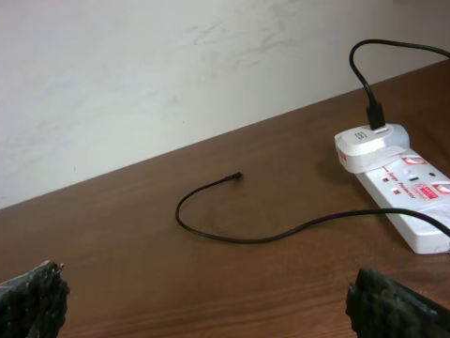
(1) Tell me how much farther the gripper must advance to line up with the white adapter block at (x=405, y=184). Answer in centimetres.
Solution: Roughly 19.4 centimetres.
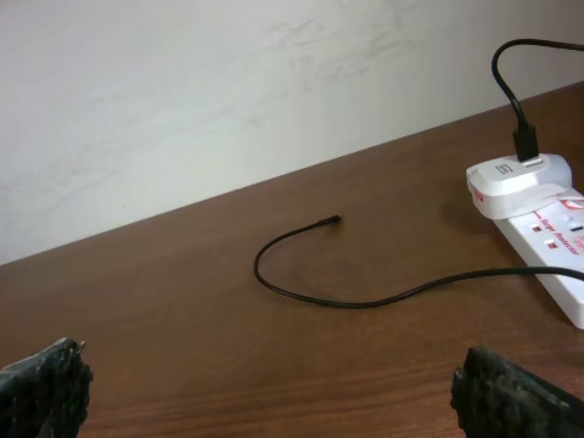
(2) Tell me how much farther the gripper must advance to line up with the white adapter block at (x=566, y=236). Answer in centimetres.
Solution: Roughly 18.3 centimetres.
